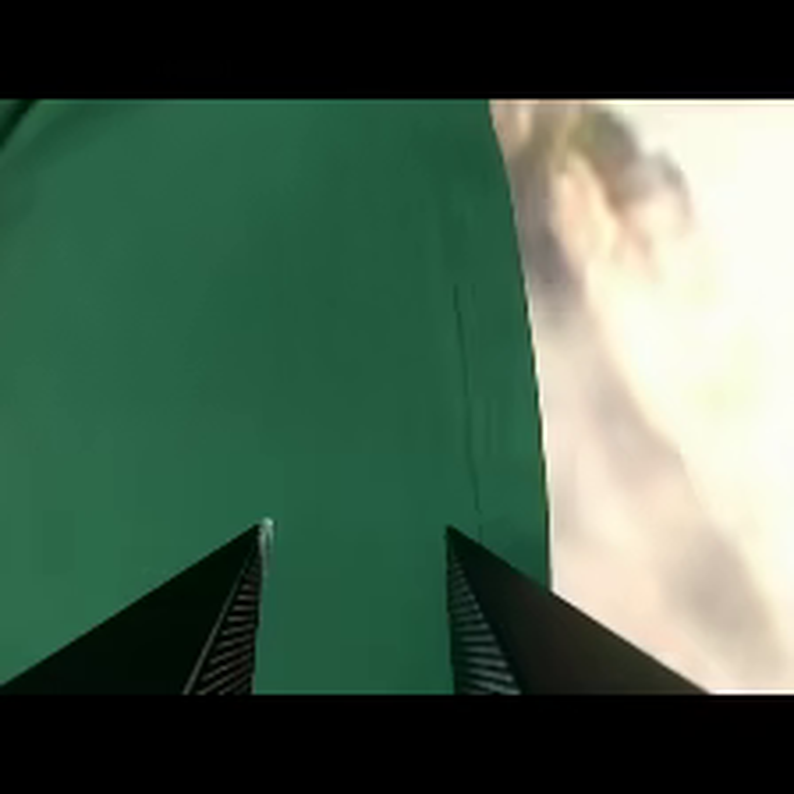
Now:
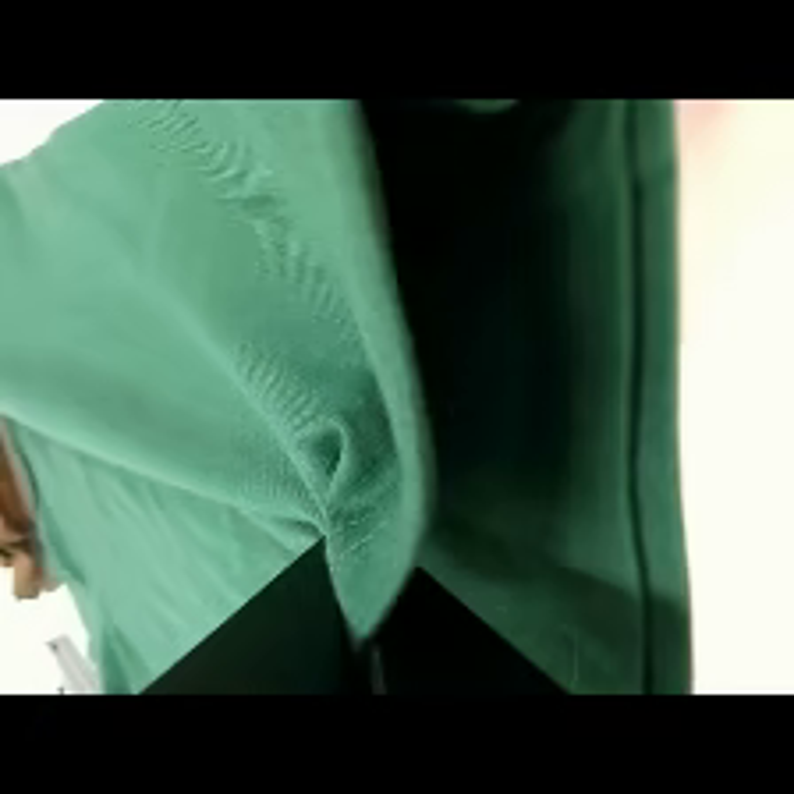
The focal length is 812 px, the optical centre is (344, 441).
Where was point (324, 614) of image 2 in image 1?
on the gripper
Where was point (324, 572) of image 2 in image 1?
on the gripper
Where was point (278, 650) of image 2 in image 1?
on the gripper
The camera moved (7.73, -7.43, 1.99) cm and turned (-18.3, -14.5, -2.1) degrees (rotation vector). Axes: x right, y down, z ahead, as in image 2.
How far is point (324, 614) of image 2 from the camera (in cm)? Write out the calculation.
Match in image 1: it moves with the camera, so can't triangulate
Estimated depth ≈ 12.3 cm
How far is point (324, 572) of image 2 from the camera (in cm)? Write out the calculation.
Match in image 1: it moves with the camera, so can't triangulate
Estimated depth ≈ 13.9 cm
